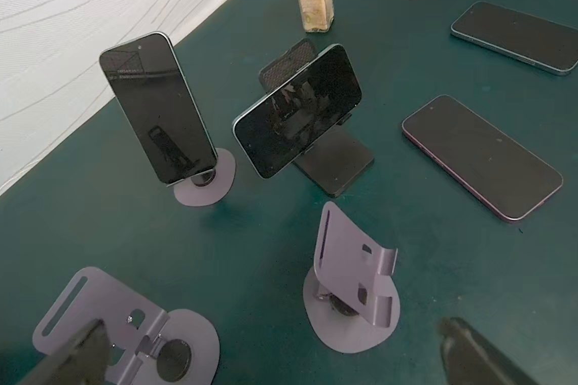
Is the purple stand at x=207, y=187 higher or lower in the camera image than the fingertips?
higher
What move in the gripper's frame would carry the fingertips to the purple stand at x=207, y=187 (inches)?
3.1 inches left, 5.8 inches down and 11.9 inches forward
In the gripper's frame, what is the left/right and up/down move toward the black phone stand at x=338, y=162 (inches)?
3.2 inches right and 4.1 inches down
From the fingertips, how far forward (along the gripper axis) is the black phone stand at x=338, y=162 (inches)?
about 11.1 inches
